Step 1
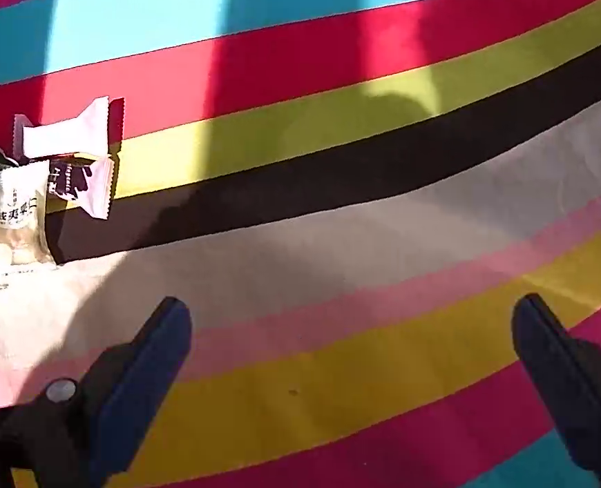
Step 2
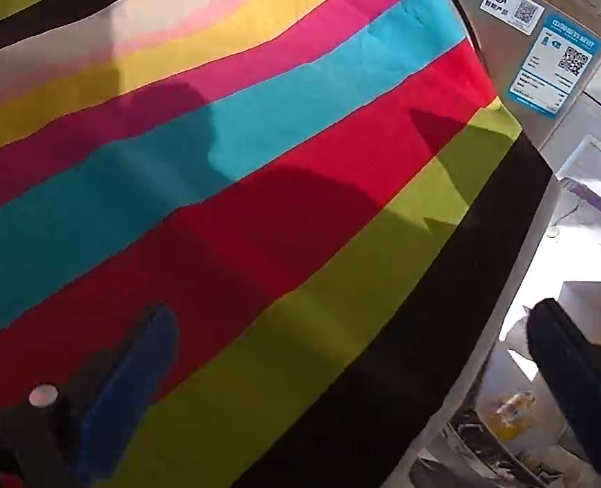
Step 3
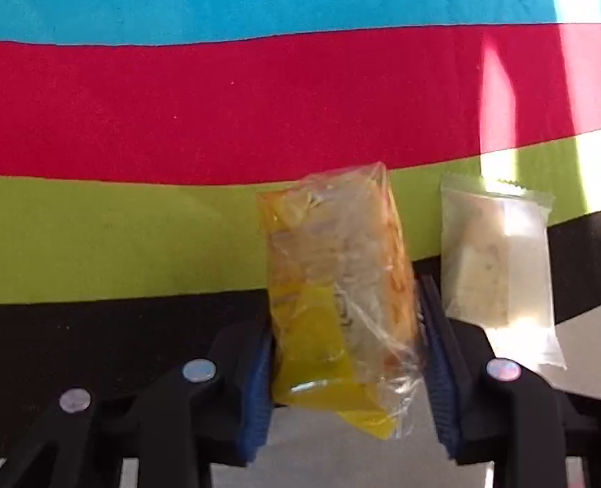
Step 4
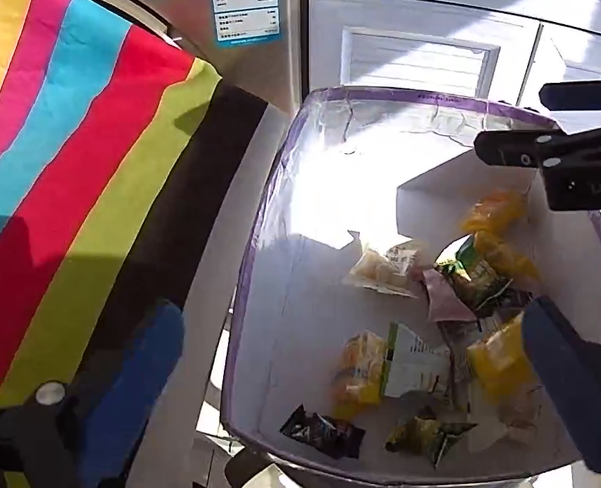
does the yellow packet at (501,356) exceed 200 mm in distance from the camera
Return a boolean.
true

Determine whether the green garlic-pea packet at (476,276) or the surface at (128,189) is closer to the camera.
the surface at (128,189)

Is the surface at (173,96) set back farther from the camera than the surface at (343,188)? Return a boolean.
false

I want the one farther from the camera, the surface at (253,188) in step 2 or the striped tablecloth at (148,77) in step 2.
the striped tablecloth at (148,77) in step 2

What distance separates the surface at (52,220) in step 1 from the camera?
237 mm

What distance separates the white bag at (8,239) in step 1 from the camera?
201 mm

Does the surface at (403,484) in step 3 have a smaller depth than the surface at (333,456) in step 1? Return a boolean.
true

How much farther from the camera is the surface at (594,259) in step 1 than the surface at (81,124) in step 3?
84 mm

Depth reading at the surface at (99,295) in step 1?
209 mm

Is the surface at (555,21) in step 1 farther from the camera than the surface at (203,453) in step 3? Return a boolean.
true

